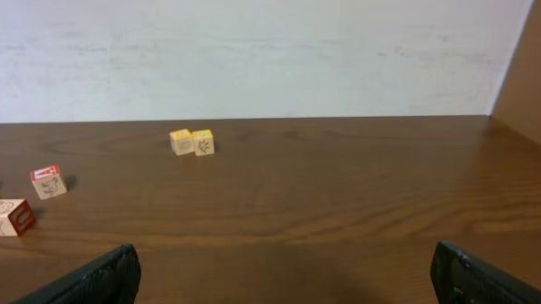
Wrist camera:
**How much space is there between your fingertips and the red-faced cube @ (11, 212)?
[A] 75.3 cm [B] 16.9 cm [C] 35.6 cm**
[C]

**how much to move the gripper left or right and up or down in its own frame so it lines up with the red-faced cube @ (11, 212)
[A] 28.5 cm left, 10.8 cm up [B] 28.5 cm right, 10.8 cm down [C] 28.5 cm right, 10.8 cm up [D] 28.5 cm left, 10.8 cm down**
[D]

